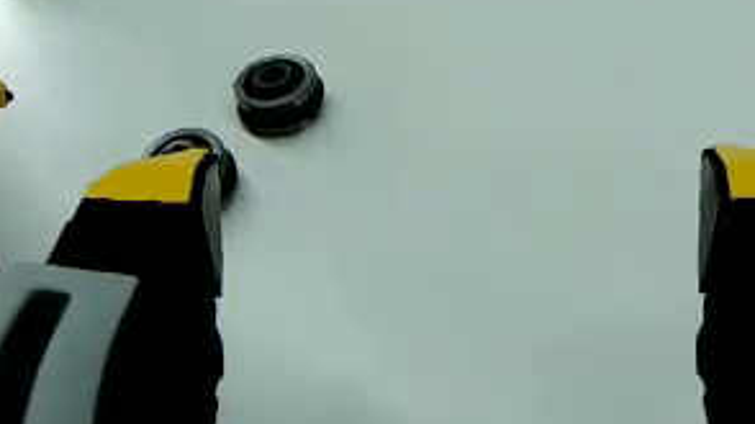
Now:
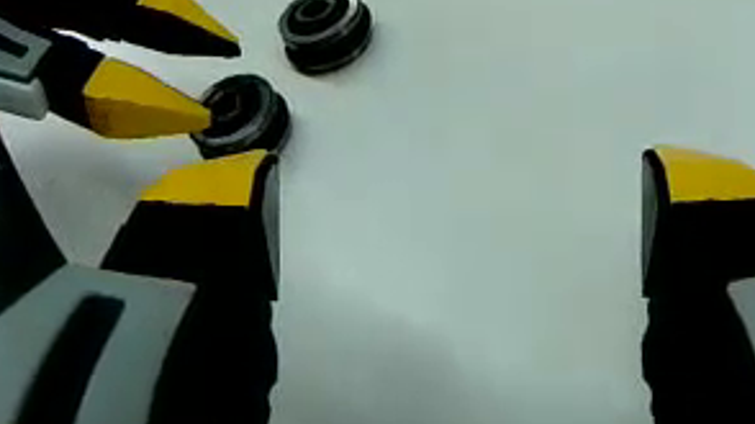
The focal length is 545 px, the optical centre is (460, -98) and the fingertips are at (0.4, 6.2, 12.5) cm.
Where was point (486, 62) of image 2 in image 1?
[435, 147]
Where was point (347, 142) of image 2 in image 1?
[297, 209]
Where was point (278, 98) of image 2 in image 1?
[231, 158]
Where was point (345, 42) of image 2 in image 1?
[297, 111]
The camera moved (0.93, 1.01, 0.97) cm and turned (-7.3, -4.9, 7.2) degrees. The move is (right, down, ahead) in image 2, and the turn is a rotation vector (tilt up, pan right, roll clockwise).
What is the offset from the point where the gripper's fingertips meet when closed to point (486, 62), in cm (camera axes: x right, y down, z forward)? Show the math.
Same point in image 1: (435, 147)
Lens distortion: large, but it mostly cancels out here
Without the rotation = (435, 147) rotated by (7.3, 4.9, -7.2) degrees = (507, 66)
Shift in x = 507 - 486 = 21 px
Pixels from centre = 507 - 460 = 47 px
Depth = (focal length * move right - pixels from centre * move ahead) / shift = (545 * 0.93 - 47 * 0.97) / 21 = (506.85 - 45.59) / 21 = 461.26 / 21 = 22.0 cm
Right of the camera ≈ 1.1 cm
Down from the camera ≈ 6.7 cm
From the fingertips = (right, down, depth) - fingertips = (1.1, 6.7, 22.0) - (0.4, 6.2, 12.5) = (0.7, 0.5, 9.5) cm
Would the fingertips close on that exact spot? no
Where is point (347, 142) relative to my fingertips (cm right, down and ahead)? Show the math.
Same point in image 1: (297, 209)
Lens distortion: too large to triangulate
Estimated depth ≈ 19.2 cm
Right of the camera ≈ -4.3 cm
Down from the camera ≈ 9.2 cm
From the fingertips = (right, down, depth) - fingertips = (-4.3, 9.2, 19.2) - (0.4, 6.2, 12.5) = (-4.7, 3.0, 6.7) cm
Would the fingertips close on that exact spot? no
